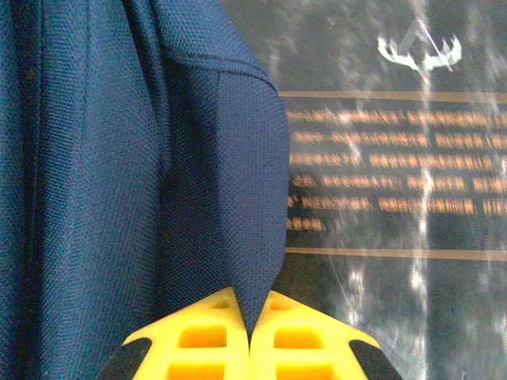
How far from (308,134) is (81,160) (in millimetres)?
80

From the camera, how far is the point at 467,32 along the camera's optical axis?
12.1 cm

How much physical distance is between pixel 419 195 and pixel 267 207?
72 mm

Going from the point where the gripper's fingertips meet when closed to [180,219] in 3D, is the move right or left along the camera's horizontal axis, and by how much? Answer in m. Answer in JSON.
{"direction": "left", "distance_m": 0.025}

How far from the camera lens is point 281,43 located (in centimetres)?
12.4

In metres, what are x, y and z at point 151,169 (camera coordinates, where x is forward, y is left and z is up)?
(0.102, 0.031, 0.007)

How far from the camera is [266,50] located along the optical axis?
0.405 feet

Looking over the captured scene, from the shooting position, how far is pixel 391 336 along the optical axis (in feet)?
0.381

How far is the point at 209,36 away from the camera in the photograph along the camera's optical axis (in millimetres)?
87

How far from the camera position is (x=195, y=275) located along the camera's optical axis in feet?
0.358

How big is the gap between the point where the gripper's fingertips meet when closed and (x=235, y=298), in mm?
14

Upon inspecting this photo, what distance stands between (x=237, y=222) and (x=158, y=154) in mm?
44

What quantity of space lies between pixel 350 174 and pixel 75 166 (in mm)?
95

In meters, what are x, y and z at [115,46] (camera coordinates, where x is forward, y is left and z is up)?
(0.097, 0.042, 0.046)

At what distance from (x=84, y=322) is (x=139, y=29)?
9.2 cm

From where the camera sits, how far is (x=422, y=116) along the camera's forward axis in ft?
0.392

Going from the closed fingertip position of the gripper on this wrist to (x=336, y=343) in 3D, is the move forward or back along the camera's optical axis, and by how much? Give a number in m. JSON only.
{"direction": "back", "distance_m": 0.032}

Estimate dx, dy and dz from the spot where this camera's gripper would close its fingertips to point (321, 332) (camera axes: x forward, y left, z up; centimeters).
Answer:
(-2.6, -1.5, 0.3)

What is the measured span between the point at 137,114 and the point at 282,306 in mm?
72

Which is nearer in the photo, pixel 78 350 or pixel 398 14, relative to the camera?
pixel 78 350

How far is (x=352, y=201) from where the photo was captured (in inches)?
4.68

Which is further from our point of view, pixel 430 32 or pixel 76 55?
pixel 430 32

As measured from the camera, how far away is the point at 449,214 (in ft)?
0.385

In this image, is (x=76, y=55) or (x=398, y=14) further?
(x=398, y=14)

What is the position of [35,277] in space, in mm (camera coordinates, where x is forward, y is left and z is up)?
(102, 70, -28)
